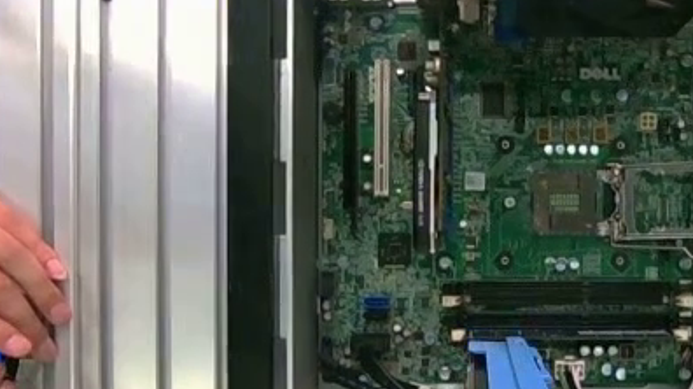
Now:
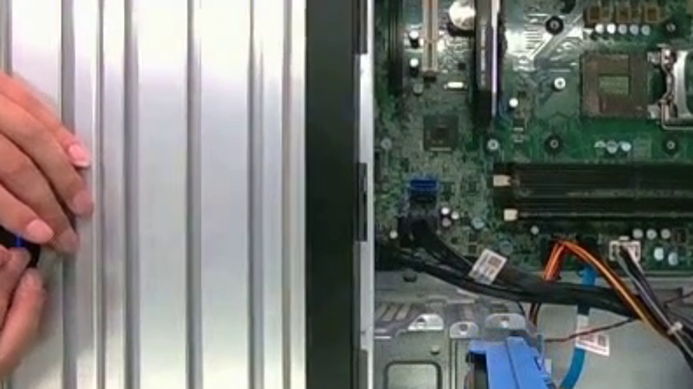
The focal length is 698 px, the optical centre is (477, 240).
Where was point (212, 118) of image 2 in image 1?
[179, 227]
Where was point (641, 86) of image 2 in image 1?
[591, 204]
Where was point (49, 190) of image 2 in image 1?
[28, 305]
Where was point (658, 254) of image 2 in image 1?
[606, 370]
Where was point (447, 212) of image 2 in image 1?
[399, 329]
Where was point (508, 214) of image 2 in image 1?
[455, 335]
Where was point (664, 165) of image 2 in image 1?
[613, 281]
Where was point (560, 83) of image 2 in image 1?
[511, 202]
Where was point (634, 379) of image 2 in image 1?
out of view
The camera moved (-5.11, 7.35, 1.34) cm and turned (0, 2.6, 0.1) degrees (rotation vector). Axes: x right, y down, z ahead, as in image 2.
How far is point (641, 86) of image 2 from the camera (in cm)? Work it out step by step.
Match in image 1: (591, 204)
Lens distortion: small
Corrected for the turn = (591, 204) rotated by (0, -2.6, -0.1) degrees = (559, 204)
Parallax in y = 204 - 86 = 118 px
Pixels from centre = 204 - 240 = -36 px
Depth = (focal length * move down - pixels from centre * move ahead) / parallax = (698 * 7.35 - (-36) * 1.34) / 118 = (5130.3 - (-48.24)) / 118 = 5178.54 / 118 = 43.9 cm
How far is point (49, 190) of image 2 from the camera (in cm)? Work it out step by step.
Match in image 1: (28, 305)
Lens distortion: small
Corrected for the turn = (28, 305) rotated by (0, -2.6, -0.1) degrees = (-18, 308)
Parallax in y = 308 - 190 = 118 px
Pixels from centre = 308 - 240 = 68 px
Depth = (focal length * move down - pixels from centre * move ahead) / parallax = (698 * 7.35 - 68 * 1.34) / 118 = (5130.3 - 91.12) / 118 = 5039.18 / 118 = 42.7 cm
